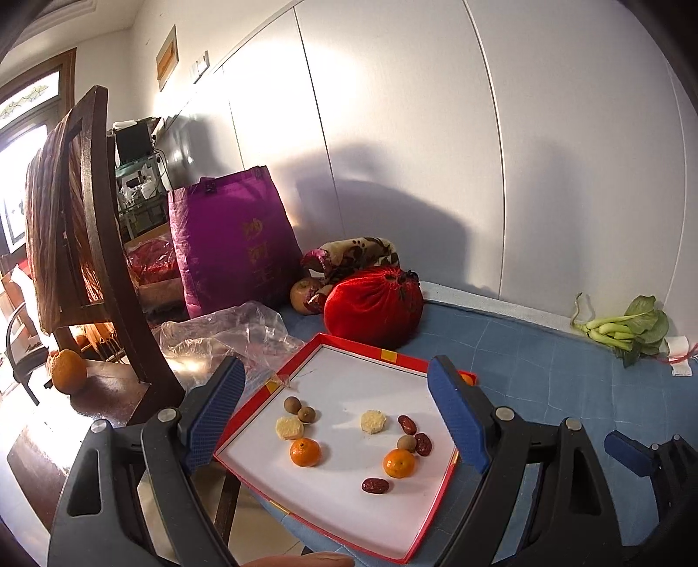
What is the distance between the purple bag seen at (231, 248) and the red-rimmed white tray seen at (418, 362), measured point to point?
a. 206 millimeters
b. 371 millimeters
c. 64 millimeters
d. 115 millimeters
b
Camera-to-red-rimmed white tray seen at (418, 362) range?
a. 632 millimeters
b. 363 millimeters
b
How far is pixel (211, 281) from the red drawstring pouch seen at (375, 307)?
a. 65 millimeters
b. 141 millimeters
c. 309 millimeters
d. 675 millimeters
c
